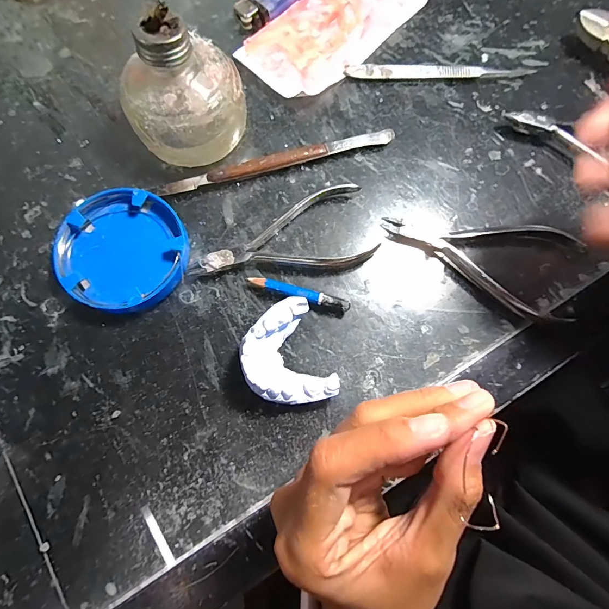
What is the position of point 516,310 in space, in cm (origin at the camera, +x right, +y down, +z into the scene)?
(13.0, 0.3, 22.0)

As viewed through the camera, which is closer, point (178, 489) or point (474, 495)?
point (474, 495)

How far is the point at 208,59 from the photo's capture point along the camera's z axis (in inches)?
8.24

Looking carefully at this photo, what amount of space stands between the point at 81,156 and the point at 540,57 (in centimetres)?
34.7

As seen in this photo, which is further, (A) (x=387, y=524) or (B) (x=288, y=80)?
(B) (x=288, y=80)

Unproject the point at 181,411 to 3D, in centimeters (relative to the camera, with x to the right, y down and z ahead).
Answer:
(-7.4, 6.4, 21.7)

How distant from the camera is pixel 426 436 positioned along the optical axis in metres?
0.111

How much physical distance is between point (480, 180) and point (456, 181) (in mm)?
17

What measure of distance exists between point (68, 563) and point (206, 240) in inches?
7.88

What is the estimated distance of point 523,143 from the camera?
25.1cm

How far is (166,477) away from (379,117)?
0.277 m

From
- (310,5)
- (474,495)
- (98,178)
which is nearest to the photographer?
(474,495)

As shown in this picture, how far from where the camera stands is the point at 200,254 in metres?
0.233

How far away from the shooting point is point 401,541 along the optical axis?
0.450 ft

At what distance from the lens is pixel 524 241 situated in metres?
0.233

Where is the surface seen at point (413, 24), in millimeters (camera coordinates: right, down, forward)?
(85, -218, 271)

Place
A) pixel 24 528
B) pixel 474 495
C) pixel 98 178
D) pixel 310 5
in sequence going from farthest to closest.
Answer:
pixel 310 5, pixel 98 178, pixel 24 528, pixel 474 495

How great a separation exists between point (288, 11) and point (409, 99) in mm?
118

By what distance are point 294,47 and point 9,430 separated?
32.2cm

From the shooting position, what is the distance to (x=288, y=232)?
0.238 meters

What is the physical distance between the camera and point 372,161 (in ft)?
0.821

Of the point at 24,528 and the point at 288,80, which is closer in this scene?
the point at 24,528

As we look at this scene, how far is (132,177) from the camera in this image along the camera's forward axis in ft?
0.803
